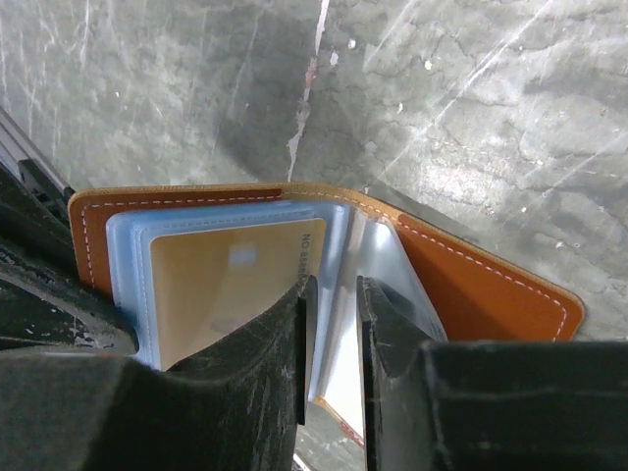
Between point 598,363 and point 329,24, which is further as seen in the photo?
point 329,24

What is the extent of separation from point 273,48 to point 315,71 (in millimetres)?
23

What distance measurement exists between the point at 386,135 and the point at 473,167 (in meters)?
0.031

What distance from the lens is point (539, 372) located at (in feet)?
0.102

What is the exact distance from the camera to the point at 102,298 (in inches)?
5.16

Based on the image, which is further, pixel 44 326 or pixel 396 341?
pixel 44 326

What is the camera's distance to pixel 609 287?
0.328 feet

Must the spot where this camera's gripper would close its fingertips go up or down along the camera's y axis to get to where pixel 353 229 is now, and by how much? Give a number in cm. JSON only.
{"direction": "up", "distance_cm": 2.0}

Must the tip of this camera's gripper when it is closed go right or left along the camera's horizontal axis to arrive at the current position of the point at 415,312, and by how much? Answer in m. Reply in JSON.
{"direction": "right", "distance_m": 0.023}

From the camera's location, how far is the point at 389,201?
14.2 cm

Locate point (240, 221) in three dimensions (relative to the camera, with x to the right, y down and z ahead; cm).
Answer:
(-2.1, -0.4, 12.9)

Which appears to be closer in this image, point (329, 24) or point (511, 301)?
point (511, 301)

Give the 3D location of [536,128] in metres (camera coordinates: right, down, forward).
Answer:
(0.056, -0.027, 0.102)

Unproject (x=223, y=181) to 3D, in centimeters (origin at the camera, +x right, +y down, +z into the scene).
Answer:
(-4.3, -2.6, 21.0)

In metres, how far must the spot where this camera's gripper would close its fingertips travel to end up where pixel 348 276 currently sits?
0.007

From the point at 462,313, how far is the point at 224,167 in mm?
131

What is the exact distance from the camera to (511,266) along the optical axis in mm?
116

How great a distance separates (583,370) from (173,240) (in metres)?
0.111

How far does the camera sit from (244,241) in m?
0.133

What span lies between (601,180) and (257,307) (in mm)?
110

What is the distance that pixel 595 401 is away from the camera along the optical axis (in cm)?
2.9

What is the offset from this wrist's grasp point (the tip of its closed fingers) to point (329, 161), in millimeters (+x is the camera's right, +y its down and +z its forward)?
(-2, -45, 7)

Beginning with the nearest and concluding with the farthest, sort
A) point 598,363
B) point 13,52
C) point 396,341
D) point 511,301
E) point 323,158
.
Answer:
point 598,363 < point 396,341 < point 511,301 < point 323,158 < point 13,52

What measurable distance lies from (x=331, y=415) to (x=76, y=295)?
124 millimetres

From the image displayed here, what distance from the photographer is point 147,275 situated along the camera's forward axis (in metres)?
0.125

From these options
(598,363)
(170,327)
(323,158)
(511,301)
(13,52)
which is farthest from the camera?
(13,52)

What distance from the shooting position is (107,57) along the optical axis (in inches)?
10.18
